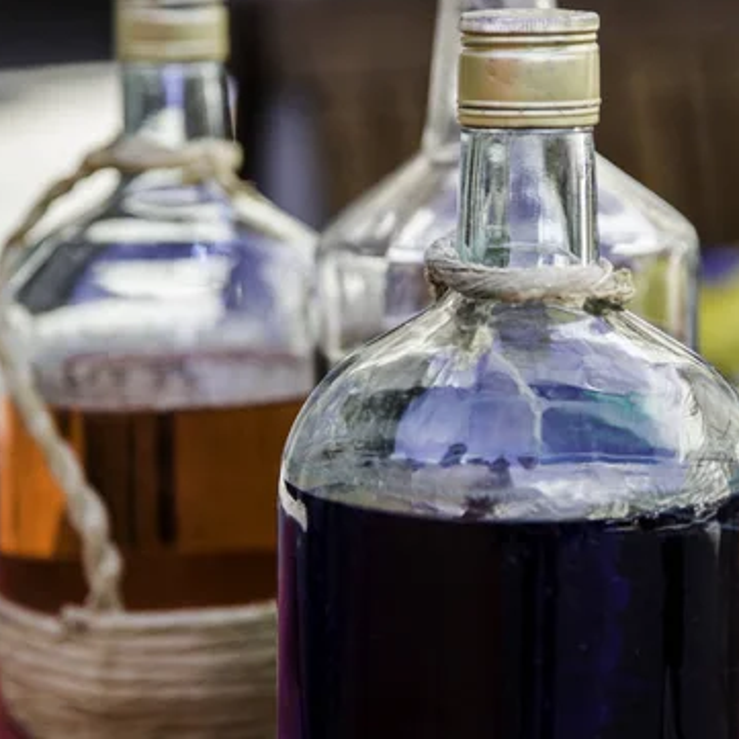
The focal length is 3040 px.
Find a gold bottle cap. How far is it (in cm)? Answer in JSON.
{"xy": [529, 70], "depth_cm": 72.0}
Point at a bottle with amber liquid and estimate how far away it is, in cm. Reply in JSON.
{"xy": [156, 340], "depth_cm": 89.4}
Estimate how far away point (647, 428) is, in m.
0.741
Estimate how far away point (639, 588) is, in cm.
73.3
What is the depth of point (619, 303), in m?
0.763
